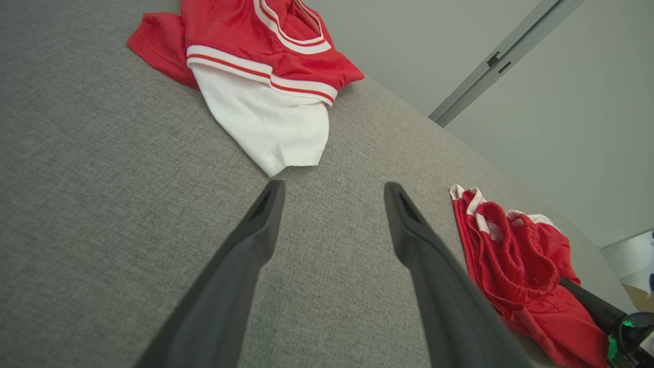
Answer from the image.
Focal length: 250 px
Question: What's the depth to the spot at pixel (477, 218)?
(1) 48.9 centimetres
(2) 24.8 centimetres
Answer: (2) 24.8 centimetres

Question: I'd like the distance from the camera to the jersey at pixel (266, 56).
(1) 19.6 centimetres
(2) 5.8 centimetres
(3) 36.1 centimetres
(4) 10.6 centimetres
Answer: (1) 19.6 centimetres

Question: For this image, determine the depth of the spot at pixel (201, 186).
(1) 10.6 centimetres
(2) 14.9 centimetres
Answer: (2) 14.9 centimetres

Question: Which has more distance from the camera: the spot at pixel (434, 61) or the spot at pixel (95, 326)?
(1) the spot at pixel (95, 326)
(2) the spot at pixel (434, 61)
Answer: (2) the spot at pixel (434, 61)

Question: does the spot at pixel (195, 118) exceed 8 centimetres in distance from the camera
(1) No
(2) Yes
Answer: (2) Yes

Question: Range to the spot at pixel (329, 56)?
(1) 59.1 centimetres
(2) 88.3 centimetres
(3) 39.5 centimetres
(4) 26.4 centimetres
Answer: (4) 26.4 centimetres

